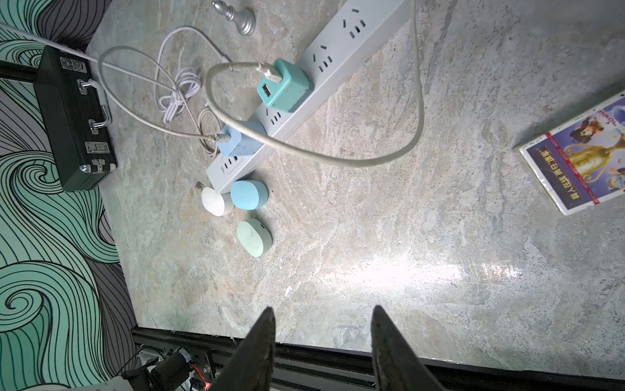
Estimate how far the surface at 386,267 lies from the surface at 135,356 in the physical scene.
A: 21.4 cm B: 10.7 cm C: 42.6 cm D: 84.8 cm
D

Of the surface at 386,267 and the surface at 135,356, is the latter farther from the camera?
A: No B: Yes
B

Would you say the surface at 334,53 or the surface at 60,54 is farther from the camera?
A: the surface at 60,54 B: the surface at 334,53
A

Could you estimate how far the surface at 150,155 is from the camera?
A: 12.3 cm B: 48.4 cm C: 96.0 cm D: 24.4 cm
B

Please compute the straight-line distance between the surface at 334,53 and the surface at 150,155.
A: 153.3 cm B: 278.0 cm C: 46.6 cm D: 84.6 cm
C

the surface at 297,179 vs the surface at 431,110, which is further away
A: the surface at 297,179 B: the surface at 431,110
A

